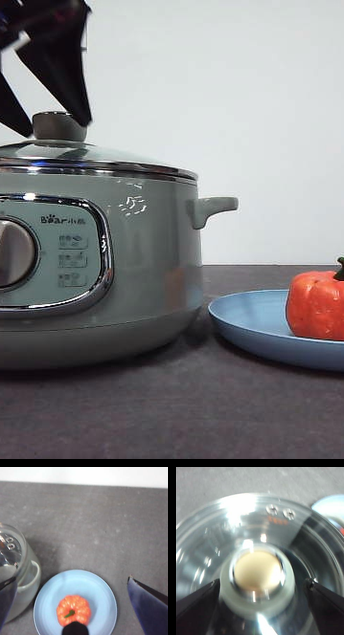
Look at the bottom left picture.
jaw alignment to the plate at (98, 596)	Right: 2.6 inches and down: 7.3 inches
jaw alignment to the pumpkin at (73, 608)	Right: 0.1 inches and down: 6.8 inches
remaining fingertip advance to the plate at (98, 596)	8.7 inches
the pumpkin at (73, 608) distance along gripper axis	6.3 inches
